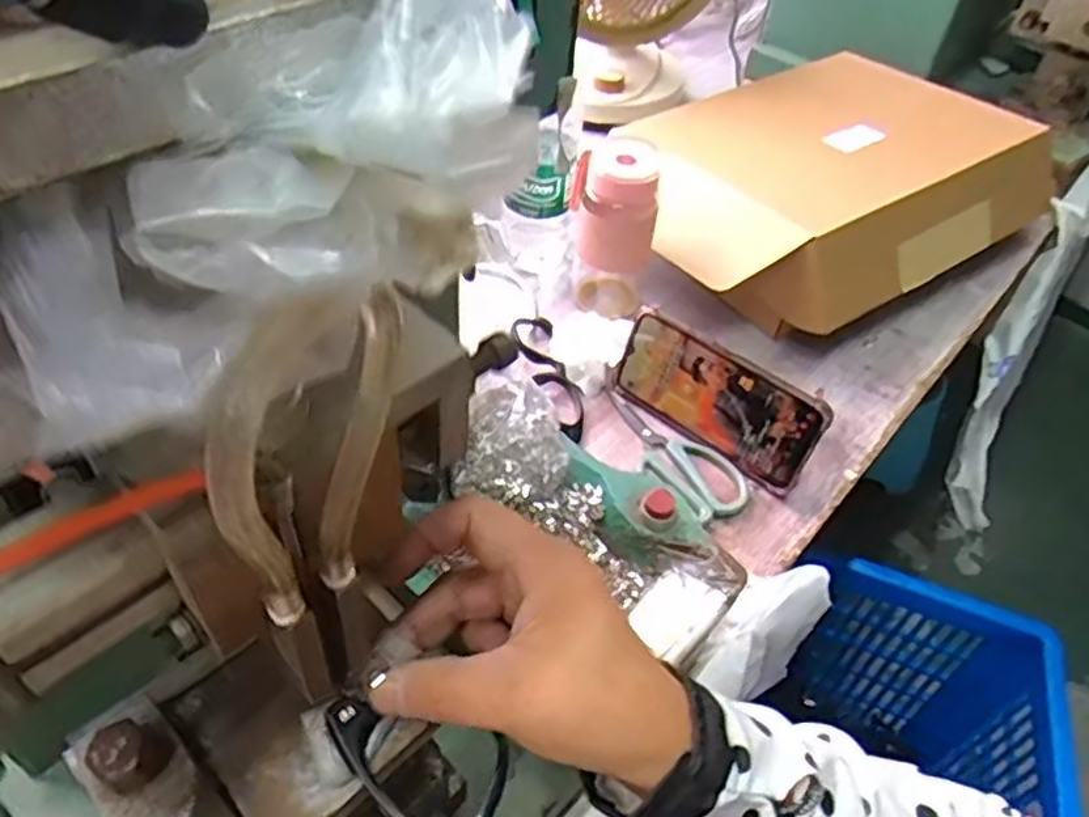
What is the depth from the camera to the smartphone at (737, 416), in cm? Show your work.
Edges: (627, 342), (810, 455)
Real size across the line of sight ≈ 16.5 cm
Size in the image = √((810 − 627)² + (455 − 342)²) = 215 px
Focal length ≈ 800 px
Depth = focal length × real size ÷ size in the image = 800 × 16.5 ÷ 215 = 61.4 cm
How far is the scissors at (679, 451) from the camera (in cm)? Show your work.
Edges: (609, 390), (737, 514)
Real size across the line of sight ≈ 13.9 cm
Size in the image = √((737 − 609)² + (514 − 390)²) = 178 px
Depth = focal length × real size ÷ size in the image = 800 × 13.9 ÷ 178 = 62.5 cm
